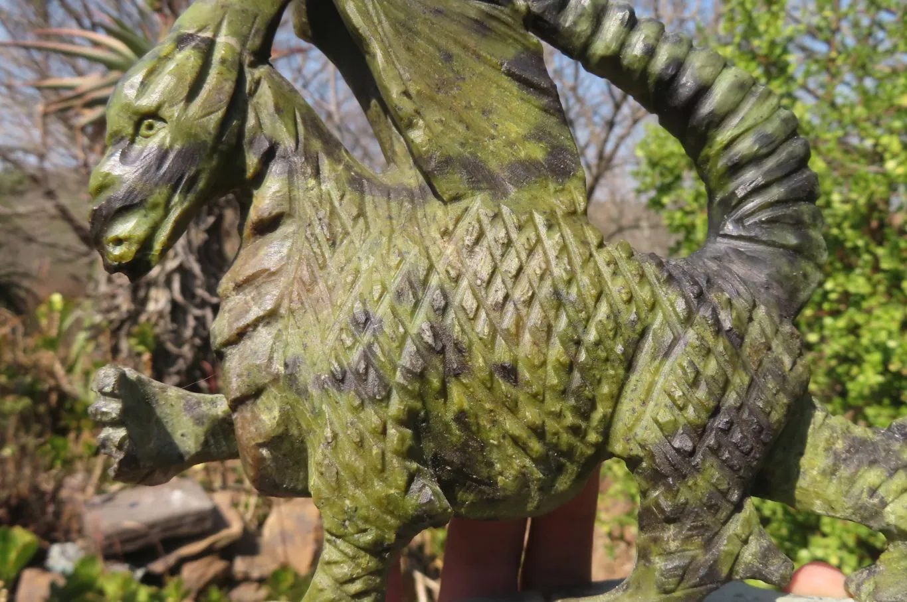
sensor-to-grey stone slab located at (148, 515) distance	2.0m
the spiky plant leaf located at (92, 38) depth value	2.2m
